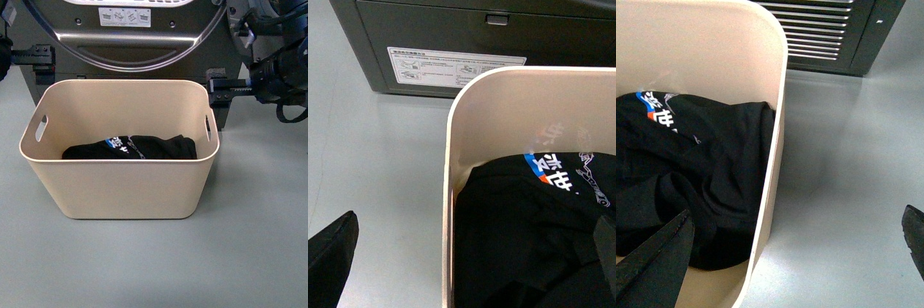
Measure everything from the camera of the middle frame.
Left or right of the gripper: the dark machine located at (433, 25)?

left

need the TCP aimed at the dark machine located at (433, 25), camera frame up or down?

up

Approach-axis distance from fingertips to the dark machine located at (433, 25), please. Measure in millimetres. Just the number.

225

